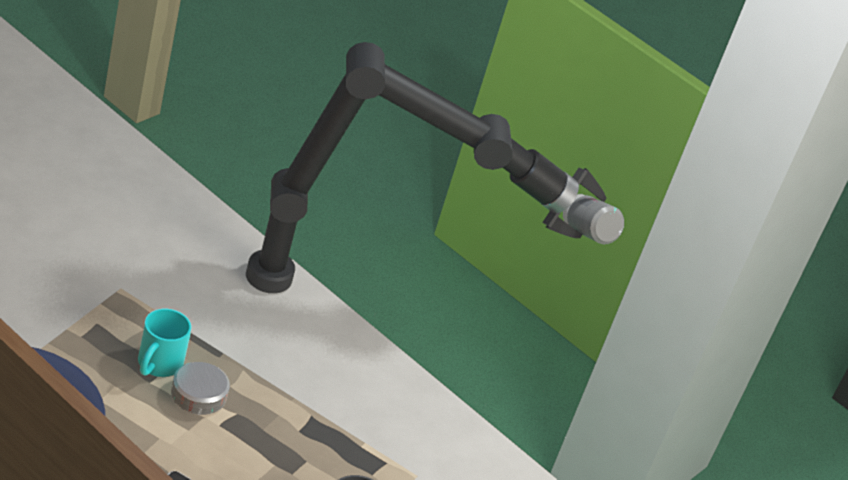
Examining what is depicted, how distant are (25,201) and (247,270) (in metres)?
0.386

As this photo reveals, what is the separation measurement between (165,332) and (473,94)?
7.957 ft

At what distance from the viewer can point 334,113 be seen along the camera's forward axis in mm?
2830

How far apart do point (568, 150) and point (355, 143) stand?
0.801m

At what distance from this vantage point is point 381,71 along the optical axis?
9.093ft

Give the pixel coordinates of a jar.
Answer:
(594,219)

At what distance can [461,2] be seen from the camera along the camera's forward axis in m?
5.520

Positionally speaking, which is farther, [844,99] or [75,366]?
[844,99]

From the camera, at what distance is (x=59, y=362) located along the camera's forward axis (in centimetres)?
278.7

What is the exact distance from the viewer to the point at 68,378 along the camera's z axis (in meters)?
2.773

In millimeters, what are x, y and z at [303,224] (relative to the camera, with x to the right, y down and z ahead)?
(-296, -38, 4581)

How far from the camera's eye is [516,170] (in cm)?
289.5

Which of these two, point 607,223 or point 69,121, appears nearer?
point 607,223

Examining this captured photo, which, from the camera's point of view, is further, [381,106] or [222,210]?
[381,106]

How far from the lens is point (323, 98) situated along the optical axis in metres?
4.995

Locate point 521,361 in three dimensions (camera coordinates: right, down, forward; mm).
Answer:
(229, 286, 4392)

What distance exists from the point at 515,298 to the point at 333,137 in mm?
1760

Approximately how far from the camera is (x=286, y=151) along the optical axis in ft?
15.695
